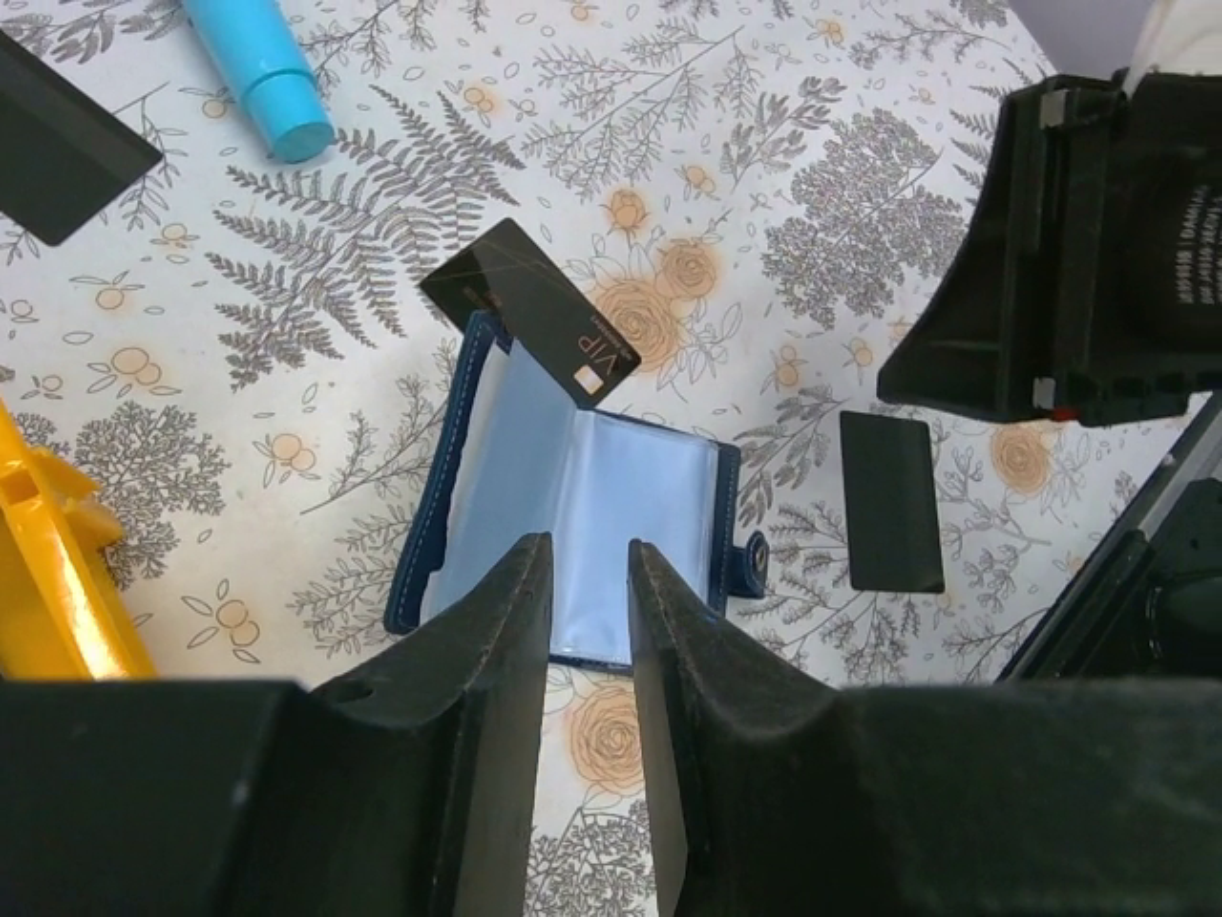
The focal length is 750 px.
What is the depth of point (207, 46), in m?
0.278
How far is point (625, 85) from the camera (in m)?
0.359
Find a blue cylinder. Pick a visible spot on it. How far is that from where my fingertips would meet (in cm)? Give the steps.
Where the fingertips would meet: at (587, 556), depth ≈ 14.9 cm
Blue cylinder: at (256, 56), depth ≈ 27.0 cm
Forward = object depth - fingertip depth = 27.0 - 14.9 = 12.1 cm
Right of the fingertips ≈ -12.3 cm
Down from the fingertips ≈ -16.7 cm
Total distance = √(forward² + right² + down²) = √(12.1² + (-12.3)² + (-16.7)²) = 24.0 cm
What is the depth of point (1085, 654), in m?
0.371
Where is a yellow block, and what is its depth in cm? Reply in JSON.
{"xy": [65, 625], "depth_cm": 17.1}
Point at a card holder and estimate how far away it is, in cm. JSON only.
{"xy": [527, 463], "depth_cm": 25.8}
